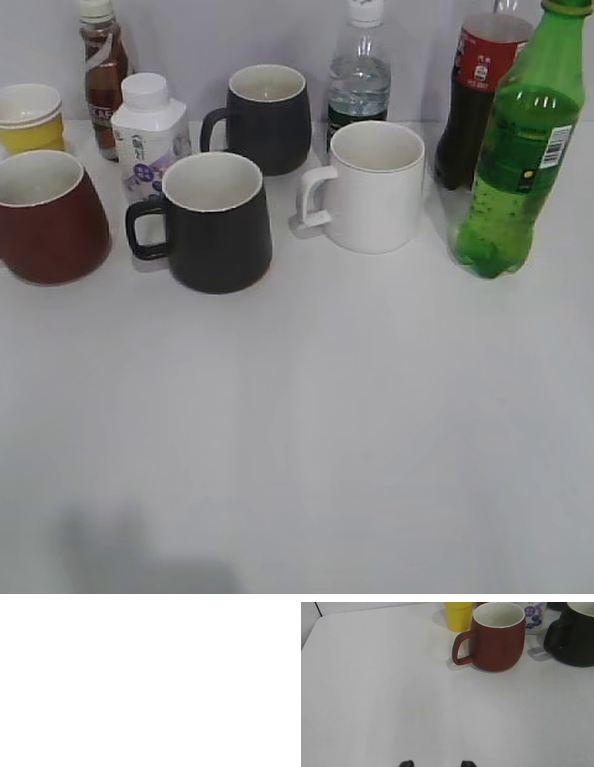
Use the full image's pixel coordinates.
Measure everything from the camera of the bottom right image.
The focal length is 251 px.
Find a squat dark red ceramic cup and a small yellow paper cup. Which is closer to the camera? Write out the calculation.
Squat dark red ceramic cup: pixel (496, 636), depth ≈ 36.5 cm
Small yellow paper cup: pixel (459, 611), depth ≈ 47.6 cm
Depths: 36.5 < 47.6
Answer: squat dark red ceramic cup
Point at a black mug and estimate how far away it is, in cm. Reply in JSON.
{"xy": [573, 633], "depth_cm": 37.7}
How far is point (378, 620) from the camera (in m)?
0.570
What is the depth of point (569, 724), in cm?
33.6
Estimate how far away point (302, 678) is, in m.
0.460
